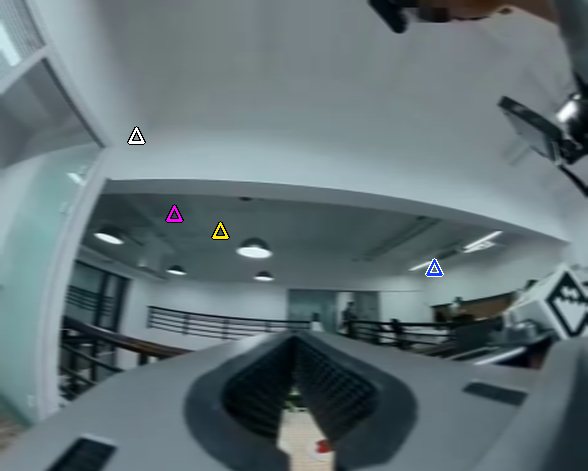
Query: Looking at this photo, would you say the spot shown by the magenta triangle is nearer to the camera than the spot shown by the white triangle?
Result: no
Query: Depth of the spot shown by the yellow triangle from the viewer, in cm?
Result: I'd say 534 cm.
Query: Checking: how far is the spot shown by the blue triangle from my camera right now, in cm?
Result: That's 690 cm.
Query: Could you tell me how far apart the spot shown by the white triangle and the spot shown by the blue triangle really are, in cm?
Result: Best guess: 949 cm.
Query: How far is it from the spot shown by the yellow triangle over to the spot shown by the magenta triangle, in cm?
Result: Around 136 cm, point to point.
